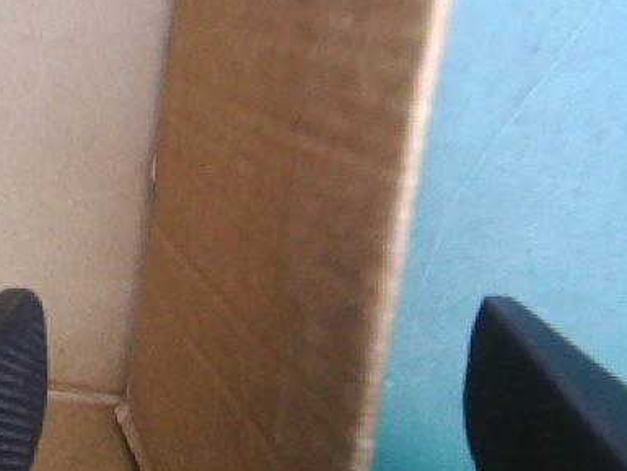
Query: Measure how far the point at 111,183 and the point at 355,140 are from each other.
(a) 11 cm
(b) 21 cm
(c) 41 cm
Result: (a)
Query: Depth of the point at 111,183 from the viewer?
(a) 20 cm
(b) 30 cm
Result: (a)
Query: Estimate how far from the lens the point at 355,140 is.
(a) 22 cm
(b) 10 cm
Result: (b)
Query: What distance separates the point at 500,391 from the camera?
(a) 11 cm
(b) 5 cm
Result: (a)
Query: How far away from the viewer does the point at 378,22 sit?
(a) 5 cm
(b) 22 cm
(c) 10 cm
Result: (c)
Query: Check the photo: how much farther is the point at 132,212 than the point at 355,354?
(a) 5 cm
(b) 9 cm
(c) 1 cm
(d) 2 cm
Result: (b)
